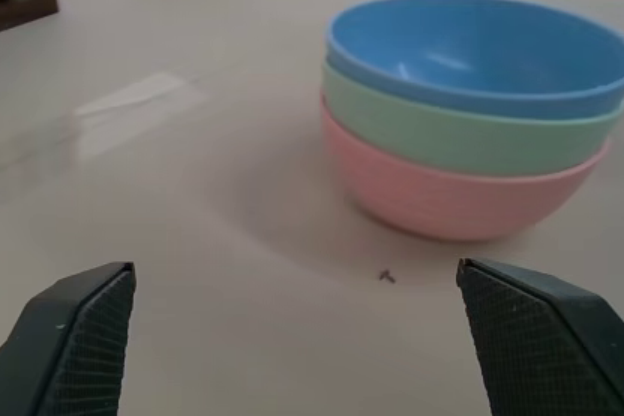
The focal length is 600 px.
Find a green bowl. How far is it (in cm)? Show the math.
Position in the image: (461, 137)
Edges: (329, 110), (600, 145)
Span in the image = sqrt((600 - 329)^2 + (145 - 110)^2) = 273 px
Physical span ≈ 10.8 cm
Distance = focal length * physical span / span in the image = 600 * 10.8 / 273 = 23.7 cm
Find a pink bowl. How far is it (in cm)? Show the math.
Position in the image: (450, 195)
Edges: (334, 160), (568, 197)
Span in the image = sqrt((568 - 334)^2 + (197 - 160)^2) = 237 px
Physical span ≈ 9.9 cm
Distance = focal length * physical span / span in the image = 600 * 9.9 / 237 = 25.1 cm
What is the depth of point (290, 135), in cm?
36.7
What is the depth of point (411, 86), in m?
0.22
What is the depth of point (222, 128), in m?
0.38
